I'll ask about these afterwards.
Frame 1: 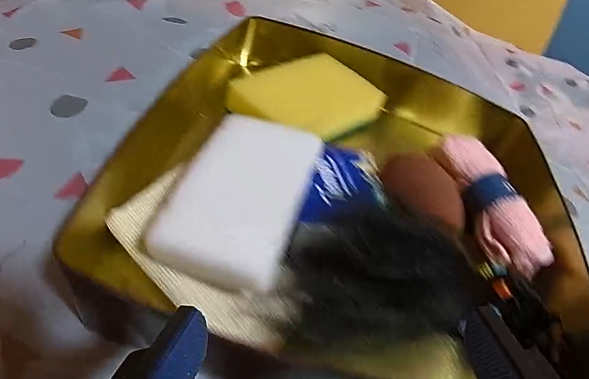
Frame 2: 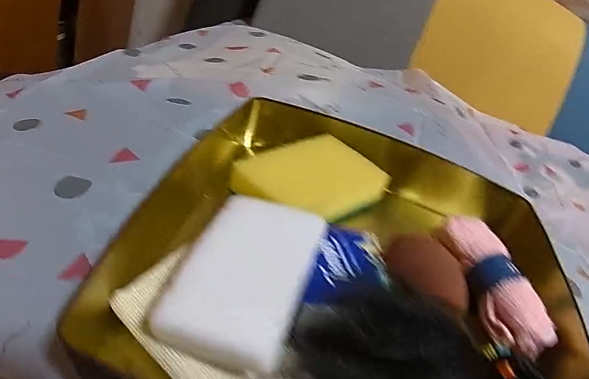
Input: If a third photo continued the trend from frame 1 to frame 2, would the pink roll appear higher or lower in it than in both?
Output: Lower
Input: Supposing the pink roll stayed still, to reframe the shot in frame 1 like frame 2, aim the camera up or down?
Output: Up
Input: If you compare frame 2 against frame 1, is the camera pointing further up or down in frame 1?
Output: Down
